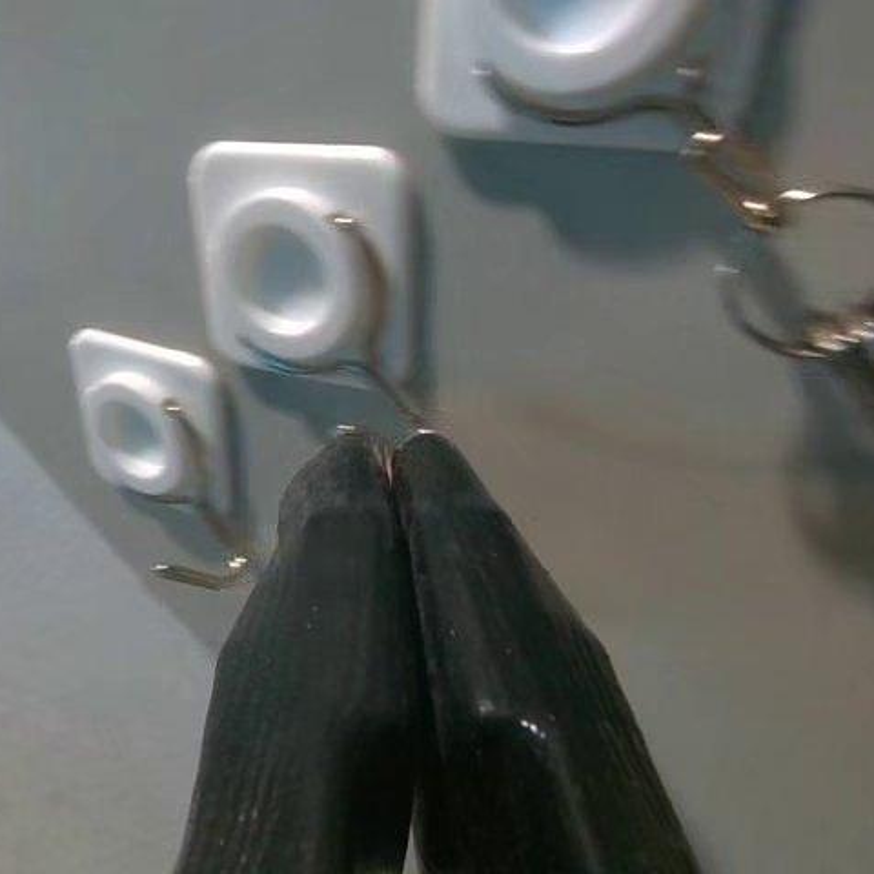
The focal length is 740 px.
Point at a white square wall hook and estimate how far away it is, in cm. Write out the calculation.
Location: (290, 290)
Opposite edges: (302, 144), (302, 365)
Apparent size = 365 - 144 = 221 px
True size ~ 3.8 cm
Distance from the camera = focal length * true size / apparent size = 740 * 3.8 / 221 = 12.7 cm
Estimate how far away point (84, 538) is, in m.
0.216
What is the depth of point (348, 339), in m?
0.130
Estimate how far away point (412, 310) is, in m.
0.126
